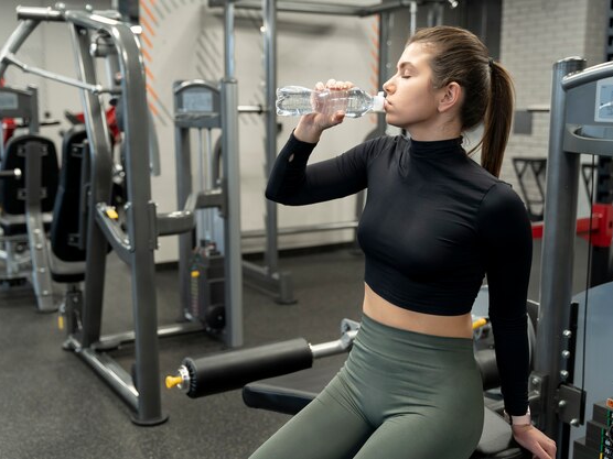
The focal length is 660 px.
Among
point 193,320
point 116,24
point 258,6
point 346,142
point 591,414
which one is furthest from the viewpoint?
point 346,142

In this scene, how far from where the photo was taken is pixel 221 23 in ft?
17.5

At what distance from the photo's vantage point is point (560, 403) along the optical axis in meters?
1.65

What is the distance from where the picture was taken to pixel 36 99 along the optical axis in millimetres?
4802

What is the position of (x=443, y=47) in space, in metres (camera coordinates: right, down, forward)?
(0.26, -0.35, 1.26)

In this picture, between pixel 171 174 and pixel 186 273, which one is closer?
pixel 186 273

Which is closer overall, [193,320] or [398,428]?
[398,428]

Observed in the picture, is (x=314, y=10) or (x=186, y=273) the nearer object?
(x=186, y=273)

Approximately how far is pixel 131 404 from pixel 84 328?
2.41 ft

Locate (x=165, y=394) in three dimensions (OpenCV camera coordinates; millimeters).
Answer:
(-647, 761, 3053)

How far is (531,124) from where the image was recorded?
7262mm

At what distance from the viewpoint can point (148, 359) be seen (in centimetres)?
269

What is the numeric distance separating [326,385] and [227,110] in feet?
7.12

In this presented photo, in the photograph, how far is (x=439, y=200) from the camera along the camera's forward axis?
1.26 meters

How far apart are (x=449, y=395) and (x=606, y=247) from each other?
8.38ft

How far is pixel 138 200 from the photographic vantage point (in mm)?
2623

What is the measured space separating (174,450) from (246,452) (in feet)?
0.89

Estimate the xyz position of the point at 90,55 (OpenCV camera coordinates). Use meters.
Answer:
(-1.01, -0.82, 3.11)

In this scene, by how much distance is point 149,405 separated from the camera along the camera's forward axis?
272 centimetres

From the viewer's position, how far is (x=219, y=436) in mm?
2632

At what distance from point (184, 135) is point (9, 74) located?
4.80 m

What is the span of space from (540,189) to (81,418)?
18.2 ft

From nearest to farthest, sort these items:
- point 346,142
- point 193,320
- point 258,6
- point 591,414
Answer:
point 591,414, point 193,320, point 258,6, point 346,142
